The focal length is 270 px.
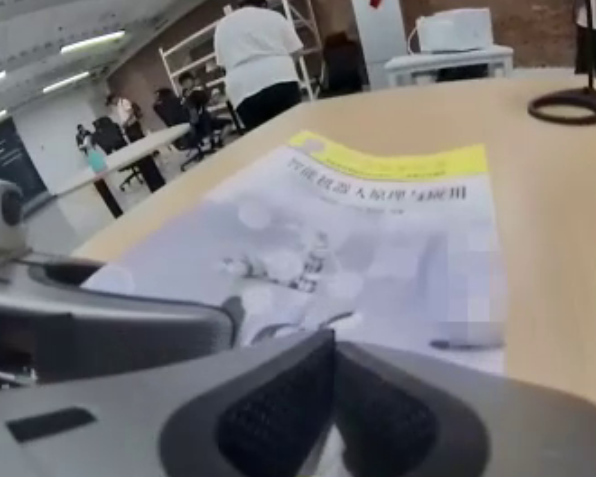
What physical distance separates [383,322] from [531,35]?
3855mm

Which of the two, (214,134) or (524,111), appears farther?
(214,134)

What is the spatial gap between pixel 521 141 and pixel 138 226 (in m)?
0.63

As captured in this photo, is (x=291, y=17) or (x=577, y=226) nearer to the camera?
(x=577, y=226)

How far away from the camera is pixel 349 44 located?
9.136ft

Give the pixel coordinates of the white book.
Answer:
(371, 224)

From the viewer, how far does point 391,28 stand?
2.26 metres

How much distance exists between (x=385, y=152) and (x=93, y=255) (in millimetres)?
516

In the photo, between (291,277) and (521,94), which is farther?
(521,94)

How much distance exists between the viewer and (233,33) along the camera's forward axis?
53.53 inches

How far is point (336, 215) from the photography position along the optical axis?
183 millimetres

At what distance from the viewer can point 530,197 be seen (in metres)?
0.21

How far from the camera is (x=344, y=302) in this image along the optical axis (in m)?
0.14

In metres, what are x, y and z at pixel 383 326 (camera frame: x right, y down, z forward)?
(0.038, 0.041, 0.120)

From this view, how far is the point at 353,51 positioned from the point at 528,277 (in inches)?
140.09

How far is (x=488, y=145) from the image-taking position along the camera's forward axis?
0.31m

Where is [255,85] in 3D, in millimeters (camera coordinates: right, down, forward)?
(-278, -917, 1491)

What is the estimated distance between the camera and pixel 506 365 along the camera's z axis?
125mm
